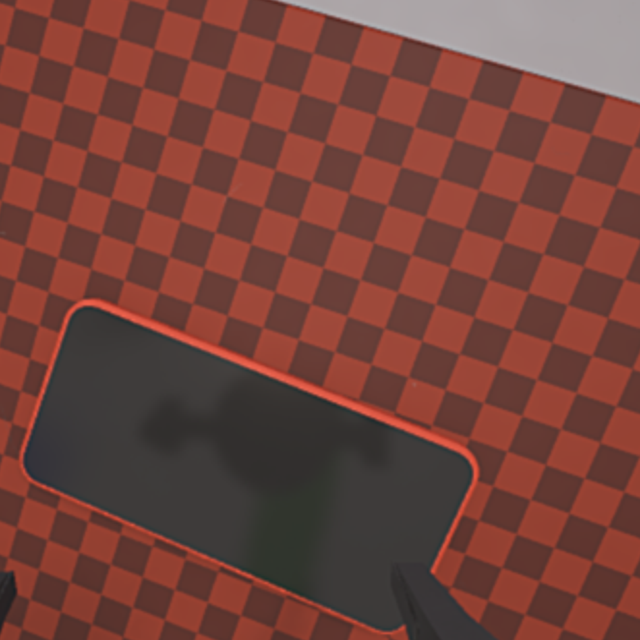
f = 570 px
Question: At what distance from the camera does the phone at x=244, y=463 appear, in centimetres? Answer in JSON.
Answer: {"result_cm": 20.0}

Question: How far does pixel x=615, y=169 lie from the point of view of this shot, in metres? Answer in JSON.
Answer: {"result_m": 0.202}

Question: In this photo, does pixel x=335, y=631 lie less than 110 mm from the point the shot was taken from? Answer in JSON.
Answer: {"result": false}

